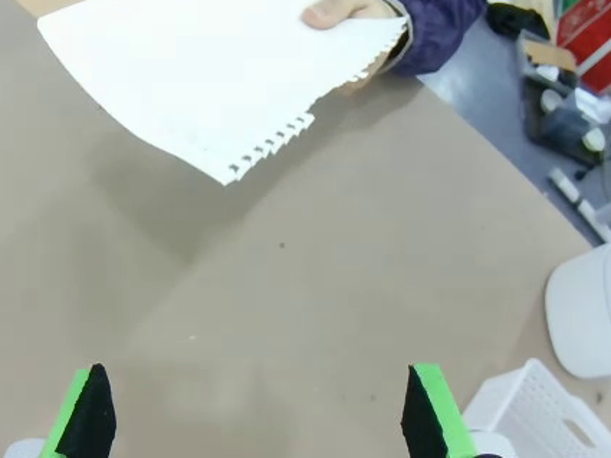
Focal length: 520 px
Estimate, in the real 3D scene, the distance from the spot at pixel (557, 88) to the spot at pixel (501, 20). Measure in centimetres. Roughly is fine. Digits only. 34
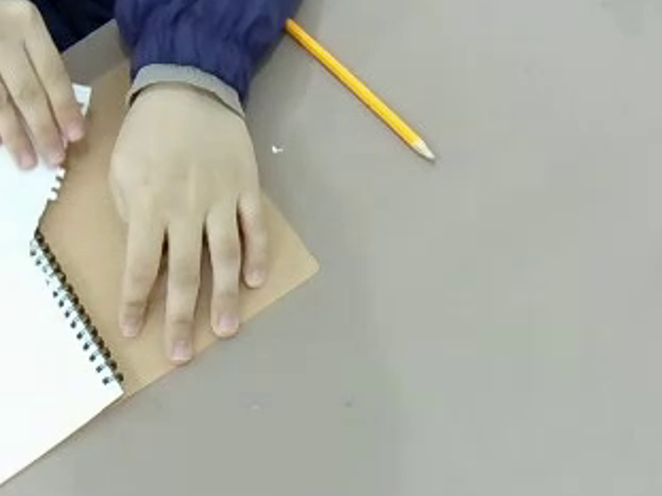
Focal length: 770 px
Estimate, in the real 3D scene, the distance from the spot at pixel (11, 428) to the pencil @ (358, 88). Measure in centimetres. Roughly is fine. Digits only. 30
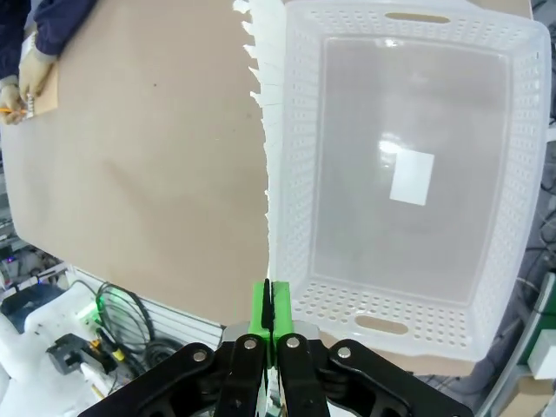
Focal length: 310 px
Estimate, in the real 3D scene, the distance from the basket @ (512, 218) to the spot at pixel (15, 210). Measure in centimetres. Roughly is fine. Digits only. 112
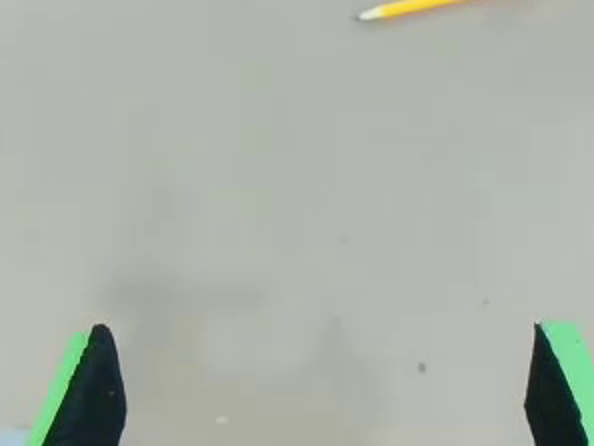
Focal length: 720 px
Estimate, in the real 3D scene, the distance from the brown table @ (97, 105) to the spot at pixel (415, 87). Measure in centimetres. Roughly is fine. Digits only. 18
